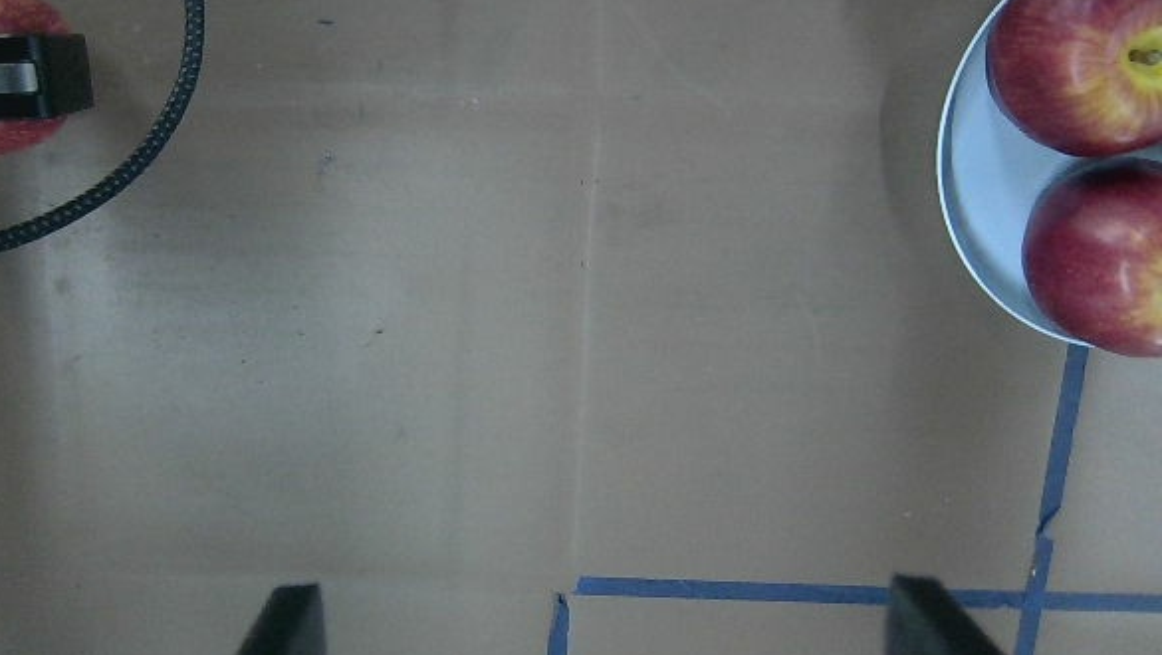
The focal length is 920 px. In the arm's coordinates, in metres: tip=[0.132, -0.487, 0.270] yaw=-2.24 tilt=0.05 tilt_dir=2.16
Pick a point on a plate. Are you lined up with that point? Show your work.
Plate: at (992, 171)
Where the gripper would land: (566, 303)
Error right in the image: about 0.189 m
Error up in the image: about 0.058 m
Image right, in the arm's axes = (cos(yaw), sin(yaw)) = (cos(-2.24), sin(-2.24)) = (-0.620, -0.784)
Image up, in the arm's axes = (-sin(yaw), cos(yaw)) = (0.784, -0.620)
Move = error right * image right + error up * image up = 0.189 * (-0.620, -0.784) + 0.058 * (0.784, -0.620) = (-0.072, -0.184) m
Target = tip + move = (0.132, -0.487) + (-0.072, -0.184) = (0.060, -0.671) m
Length of the move = sqrt((-0.072)^2 + (-0.184)^2) = 0.198 m
Lined up (within 0.02 m)? 0.198 >= 0.02, so no
